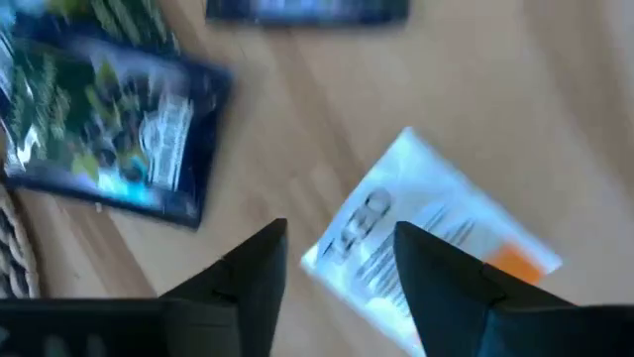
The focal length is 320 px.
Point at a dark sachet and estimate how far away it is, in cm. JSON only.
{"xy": [111, 109], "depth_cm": 12.0}
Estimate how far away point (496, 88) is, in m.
0.129
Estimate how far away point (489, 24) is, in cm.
12.6
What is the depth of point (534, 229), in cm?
13.4
